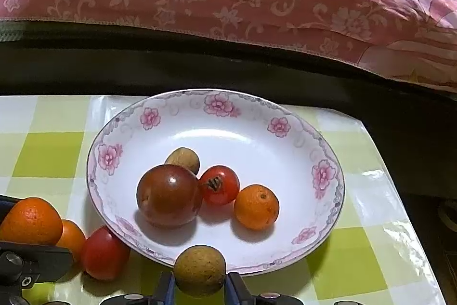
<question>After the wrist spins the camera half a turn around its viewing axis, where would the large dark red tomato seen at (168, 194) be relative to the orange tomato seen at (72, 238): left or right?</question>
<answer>Left.</answer>
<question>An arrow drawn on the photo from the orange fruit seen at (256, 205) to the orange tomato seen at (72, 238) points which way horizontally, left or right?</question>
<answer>Left.</answer>
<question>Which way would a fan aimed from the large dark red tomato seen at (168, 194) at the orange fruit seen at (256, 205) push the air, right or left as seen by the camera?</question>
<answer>Right.</answer>
